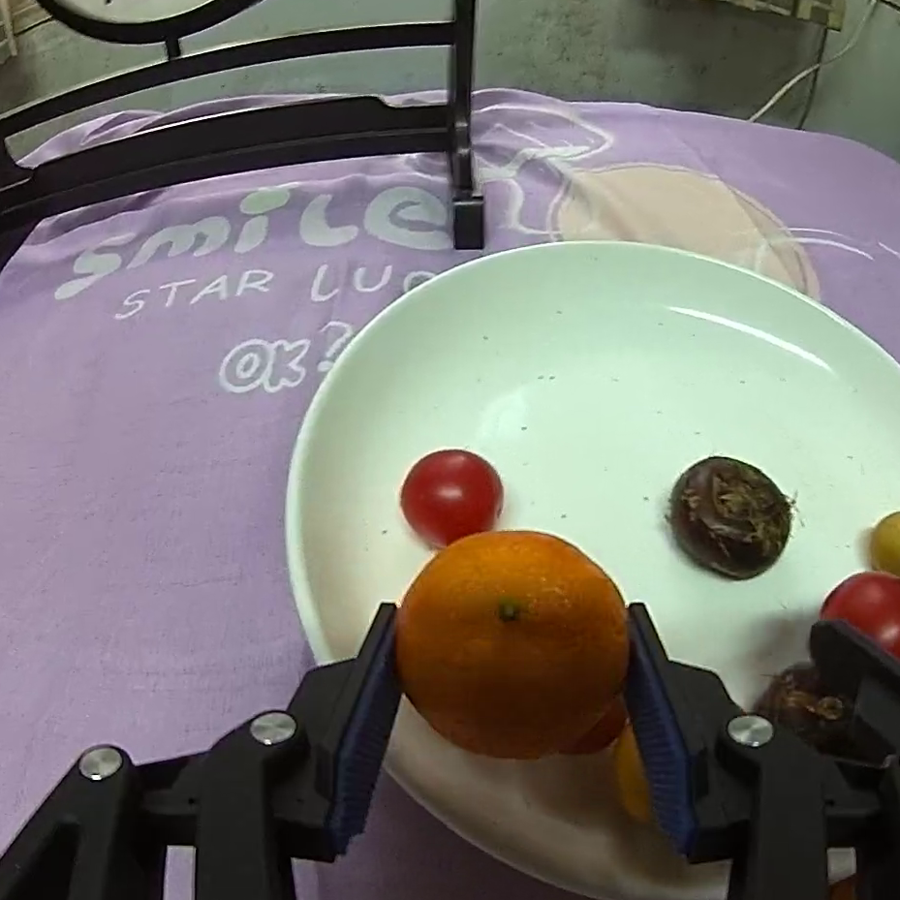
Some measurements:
Prompt: Sweeping your eyes left to right across the picture, which one do you see second, the lone chestnut or the red cherry tomato near column 878, row 614?
A. the lone chestnut B. the red cherry tomato
Response: B

Prompt: A laser rangefinder at the camera fires one pulse that strikes both the red cherry tomato near column 878, row 614 and the lone chestnut. Does the reflection off the red cherry tomato near column 878, row 614 come back later?
A. yes B. no
Response: B

Prompt: Scanning the image column by column from right to left, which do you reach first, the red cherry tomato near column 878, row 614 or the lone chestnut?
A. the red cherry tomato B. the lone chestnut
Response: A

Prompt: To protect a centred gripper from the black wooden stand near column 199, row 132, on which side should a bumper pad go, right or left?
A. right B. left
Response: B

